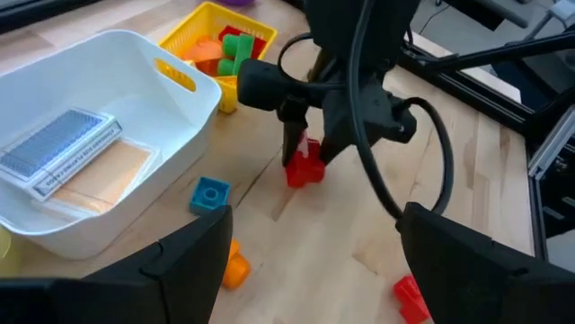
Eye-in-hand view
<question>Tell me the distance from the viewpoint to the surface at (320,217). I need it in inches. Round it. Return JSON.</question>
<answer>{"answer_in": 13}</answer>
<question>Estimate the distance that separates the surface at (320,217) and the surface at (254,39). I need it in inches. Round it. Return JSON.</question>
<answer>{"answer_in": 11}</answer>
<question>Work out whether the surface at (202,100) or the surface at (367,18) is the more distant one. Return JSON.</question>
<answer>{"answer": "surface at (202,100)"}</answer>
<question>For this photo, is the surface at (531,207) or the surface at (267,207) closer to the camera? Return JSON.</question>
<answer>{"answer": "surface at (267,207)"}</answer>
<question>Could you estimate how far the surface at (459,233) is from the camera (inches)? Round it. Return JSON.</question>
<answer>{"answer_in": 3}</answer>
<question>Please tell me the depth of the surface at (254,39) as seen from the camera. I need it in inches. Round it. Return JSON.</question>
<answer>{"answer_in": 16}</answer>
